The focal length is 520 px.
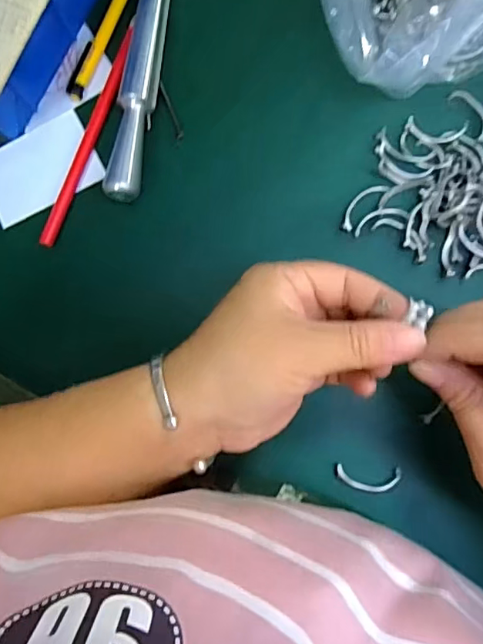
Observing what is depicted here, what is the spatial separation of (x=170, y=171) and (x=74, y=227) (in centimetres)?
7.3

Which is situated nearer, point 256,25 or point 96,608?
point 96,608

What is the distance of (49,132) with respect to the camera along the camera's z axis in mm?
322

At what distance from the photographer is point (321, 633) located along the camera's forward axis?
19.6 cm

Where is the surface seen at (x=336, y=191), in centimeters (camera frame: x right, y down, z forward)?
(5.8, -8.2, 32.0)

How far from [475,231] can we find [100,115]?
24.2 cm

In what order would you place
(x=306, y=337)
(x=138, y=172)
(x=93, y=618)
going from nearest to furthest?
(x=93, y=618) < (x=306, y=337) < (x=138, y=172)

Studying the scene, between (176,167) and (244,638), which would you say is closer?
(244,638)

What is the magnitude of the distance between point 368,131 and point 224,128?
9.1cm

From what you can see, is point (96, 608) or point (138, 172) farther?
point (138, 172)

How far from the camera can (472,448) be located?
24.2cm

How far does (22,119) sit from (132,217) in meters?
0.098

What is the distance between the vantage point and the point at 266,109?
32.9 centimetres

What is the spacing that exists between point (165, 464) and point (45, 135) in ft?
0.740

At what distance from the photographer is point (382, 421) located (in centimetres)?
32.1

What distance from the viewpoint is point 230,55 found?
328mm

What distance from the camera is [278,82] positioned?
0.330 metres

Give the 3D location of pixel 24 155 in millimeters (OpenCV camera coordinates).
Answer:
(-143, -109, 321)

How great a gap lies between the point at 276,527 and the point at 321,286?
0.347ft

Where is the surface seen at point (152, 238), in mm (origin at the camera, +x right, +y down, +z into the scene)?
(-58, -55, 326)

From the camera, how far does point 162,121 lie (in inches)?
12.59

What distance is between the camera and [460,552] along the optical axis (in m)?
0.301

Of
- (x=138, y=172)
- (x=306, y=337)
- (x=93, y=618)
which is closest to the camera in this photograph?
(x=93, y=618)
